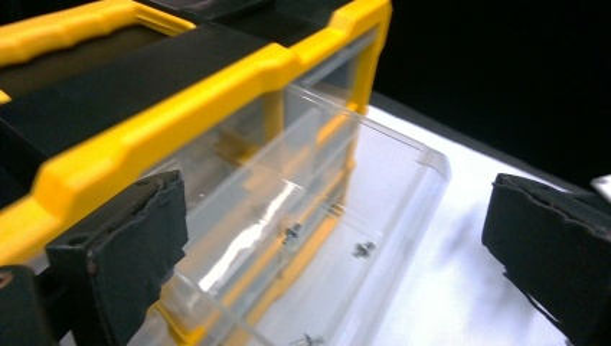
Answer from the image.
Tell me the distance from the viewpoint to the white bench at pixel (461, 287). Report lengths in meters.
0.417 m
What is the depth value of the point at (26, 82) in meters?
0.168 m
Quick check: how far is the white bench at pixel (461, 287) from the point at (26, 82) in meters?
0.482 m
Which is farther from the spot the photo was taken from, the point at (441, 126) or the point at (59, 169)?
The point at (441, 126)
